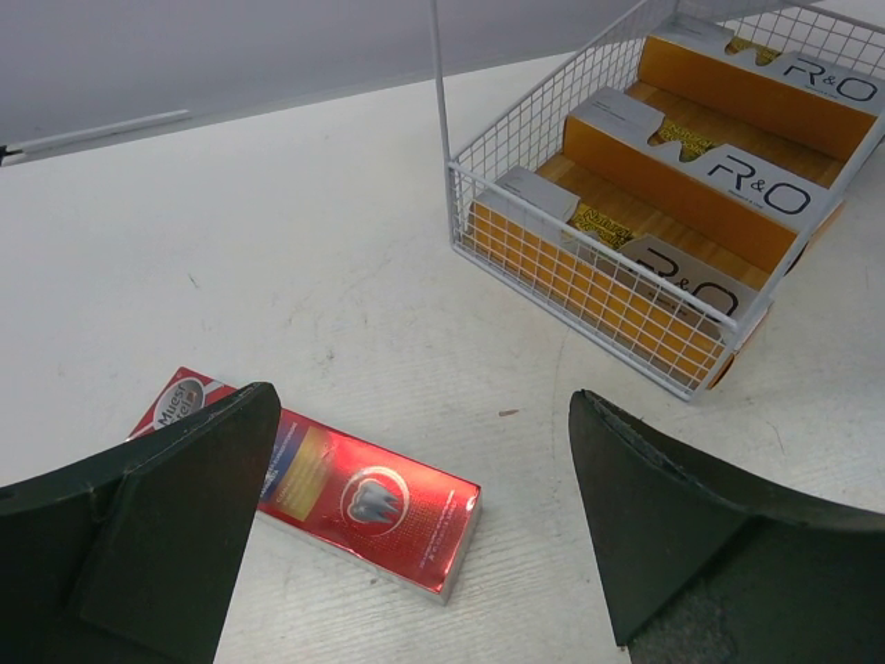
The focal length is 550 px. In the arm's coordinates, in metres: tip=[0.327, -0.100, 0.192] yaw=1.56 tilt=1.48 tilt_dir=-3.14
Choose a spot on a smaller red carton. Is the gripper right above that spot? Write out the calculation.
Smaller red carton: at (404, 518)
Where the gripper would land: (450, 530)
Gap right in the image ≈ -0.022 m
Gap up in the image ≈ 0.007 m
Image right, in the arm's axes = (cos(yaw), sin(yaw)) = (cos(1.56), sin(1.56)) = (0.011, 1.000)
Image up, in the arm's axes = (-sin(yaw), cos(yaw)) = (-1.000, 0.011)
Move = gap right × image right + gap up × image up = -0.022 × (0.011, 1.000) + 0.007 × (-1.000, 0.011) = (-0.007, -0.022) m
Goal = tip + move = (0.327, -0.100) + (-0.007, -0.022) = (0.320, -0.122) m
Distance to move = √((-0.007)² + (-0.022)²) = 0.023 m
Lined up (within 0.02 m)? 0.023 ≥ 0.02, so no
